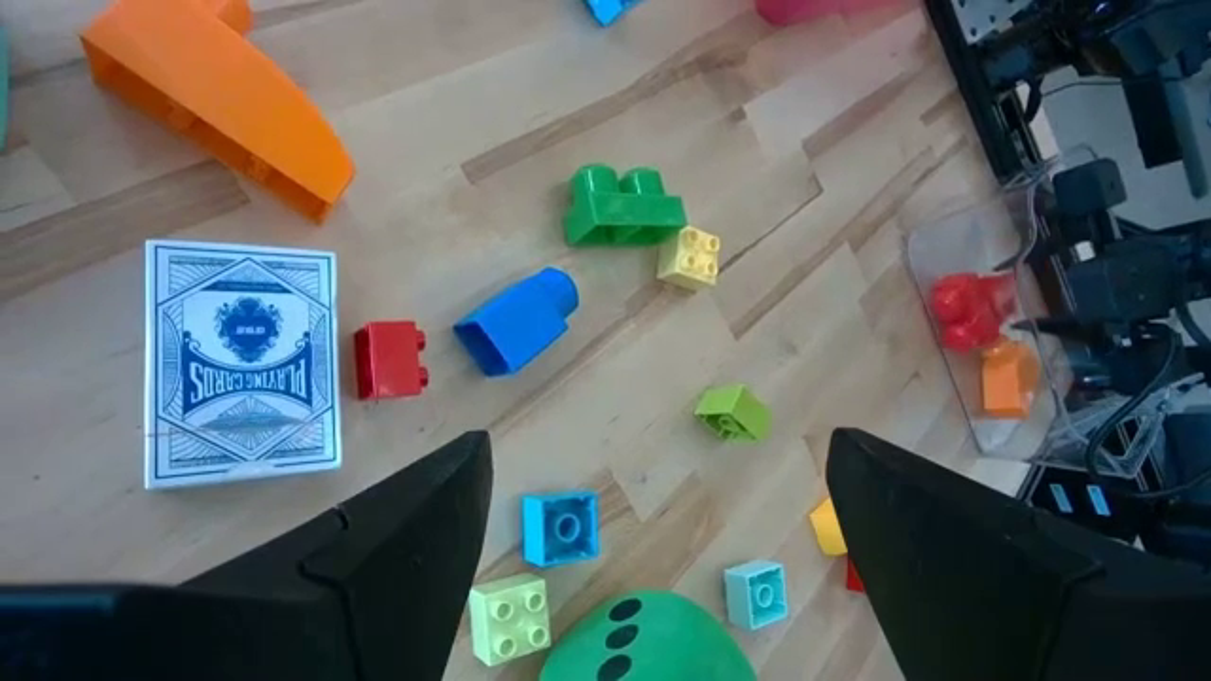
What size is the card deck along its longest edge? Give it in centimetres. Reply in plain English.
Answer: Measured end to end, the card deck is approximately 9.1 cm.
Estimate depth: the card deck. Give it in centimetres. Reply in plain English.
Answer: The camera's distance to the card deck comes out to 23.5 cm.
